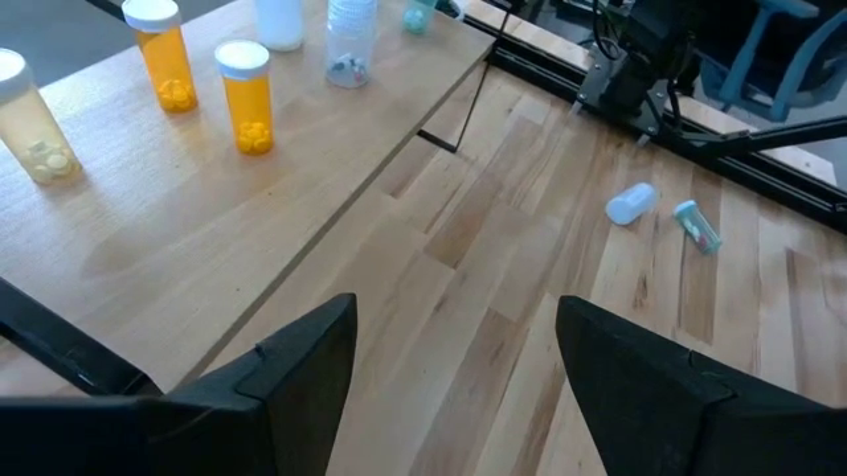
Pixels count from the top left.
### From this camera angle, which side of the white bottle at (281, 20) should you search to find the pale yellow bottle at (33, 139): right or left?
left

### If the white bottle at (281, 20) tows the pale yellow bottle at (33, 139) behind it, which way is the pair heading in the image, left or right?
right

### Swiping the small yellow bottle at (242, 57) away from the gripper: right or left, from the camera's view?
left

### In a top-to-bottom list of what's in the photo, would the pale yellow bottle at (33, 139) be placed after the white bottle at (281, 20)?
yes

